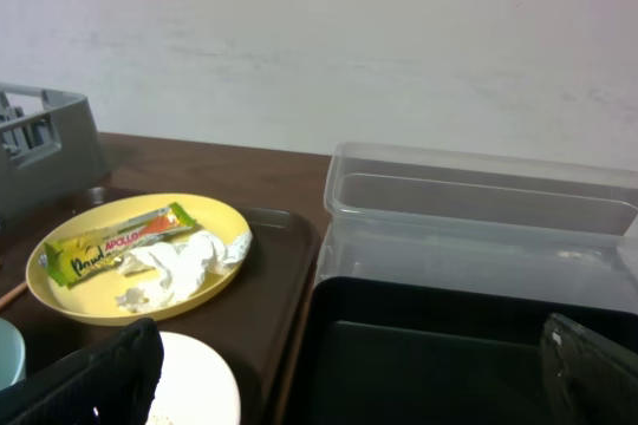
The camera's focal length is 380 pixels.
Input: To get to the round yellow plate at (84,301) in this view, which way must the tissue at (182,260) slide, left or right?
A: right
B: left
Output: B: left
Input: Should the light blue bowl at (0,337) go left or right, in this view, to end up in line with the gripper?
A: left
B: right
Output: B: right
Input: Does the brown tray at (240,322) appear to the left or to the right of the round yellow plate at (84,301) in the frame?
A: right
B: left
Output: A: right
